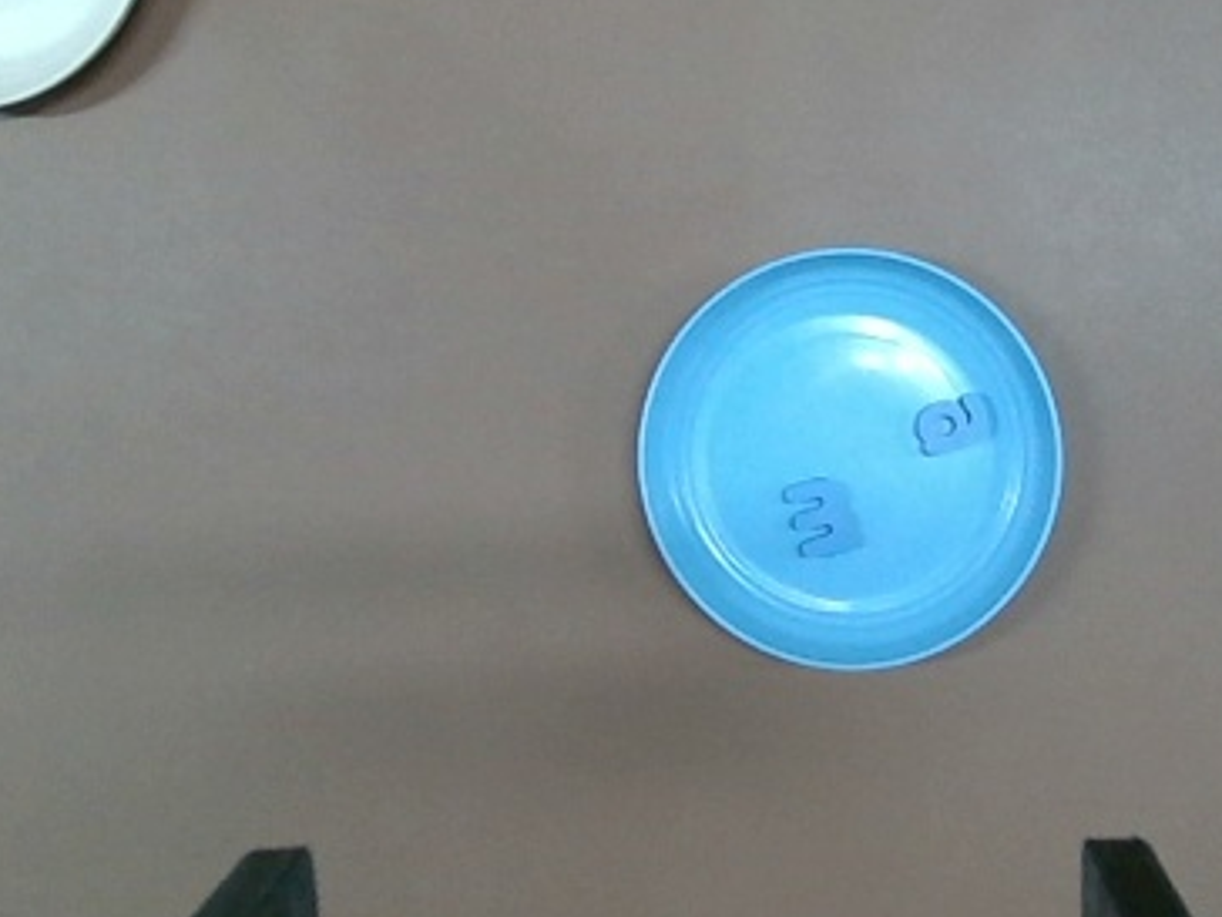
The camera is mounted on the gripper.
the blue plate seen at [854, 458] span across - 19.8 centimeters.
